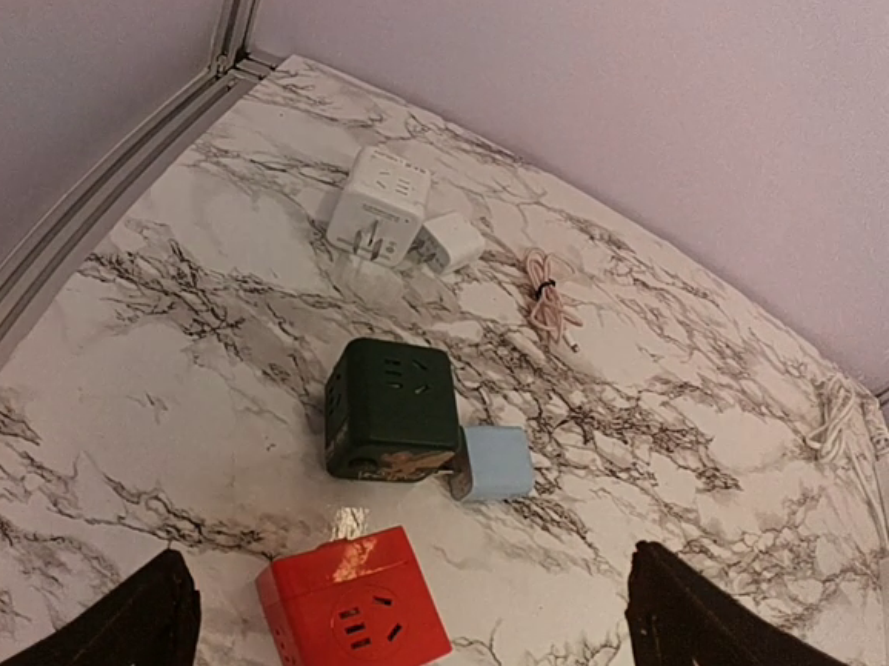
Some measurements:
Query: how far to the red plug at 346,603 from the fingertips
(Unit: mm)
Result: Close to 103 millimetres.
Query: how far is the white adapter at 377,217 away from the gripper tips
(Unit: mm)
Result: approx 272 millimetres
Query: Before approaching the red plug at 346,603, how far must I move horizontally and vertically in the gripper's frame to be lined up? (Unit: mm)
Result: You'd move 24 millimetres left and 86 millimetres down.
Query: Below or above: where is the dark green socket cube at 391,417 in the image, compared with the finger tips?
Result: In the image, the dark green socket cube at 391,417 is above the finger tips.
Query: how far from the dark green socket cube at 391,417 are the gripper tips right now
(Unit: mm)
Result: About 145 millimetres.
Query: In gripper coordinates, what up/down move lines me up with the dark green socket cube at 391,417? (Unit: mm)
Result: It's 56 millimetres down in the gripper's frame.
